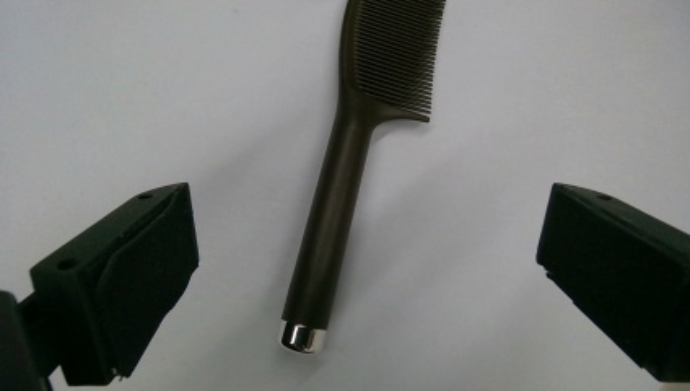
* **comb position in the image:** (339, 202)
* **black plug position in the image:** can't see any black plug
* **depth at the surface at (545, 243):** 89 millimetres
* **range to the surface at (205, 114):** 173 millimetres
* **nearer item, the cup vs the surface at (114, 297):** no cup visible
